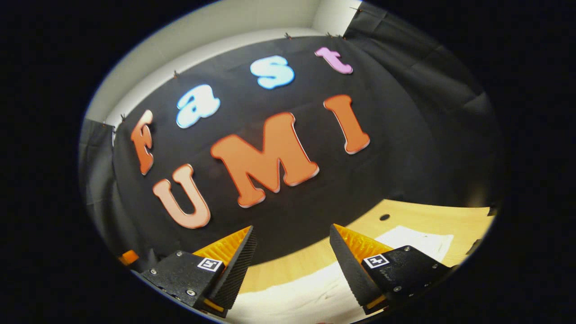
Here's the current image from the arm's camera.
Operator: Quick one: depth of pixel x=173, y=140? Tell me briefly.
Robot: Approximately 499 millimeters.
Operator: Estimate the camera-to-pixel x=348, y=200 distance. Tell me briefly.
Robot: It's about 680 millimeters away.
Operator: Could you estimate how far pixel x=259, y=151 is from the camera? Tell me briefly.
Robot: Close to 585 millimeters.
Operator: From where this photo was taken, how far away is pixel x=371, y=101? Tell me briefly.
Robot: About 682 millimeters.
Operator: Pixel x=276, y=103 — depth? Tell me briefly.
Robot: 589 millimeters from the camera.
